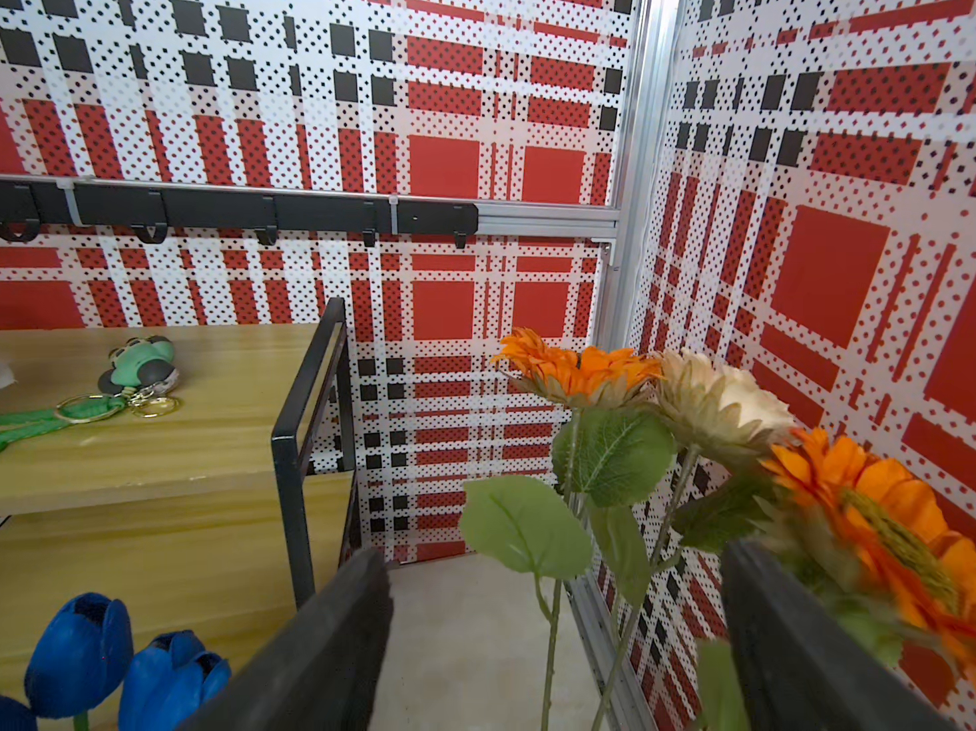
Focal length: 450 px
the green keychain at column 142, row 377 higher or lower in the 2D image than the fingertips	higher
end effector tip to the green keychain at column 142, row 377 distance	34.8 cm
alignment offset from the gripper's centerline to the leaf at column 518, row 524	left 2.0 cm; down 11.7 cm
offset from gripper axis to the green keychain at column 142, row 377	left 28.0 cm; down 7.7 cm
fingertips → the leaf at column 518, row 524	16.5 cm
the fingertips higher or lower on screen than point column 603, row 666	higher
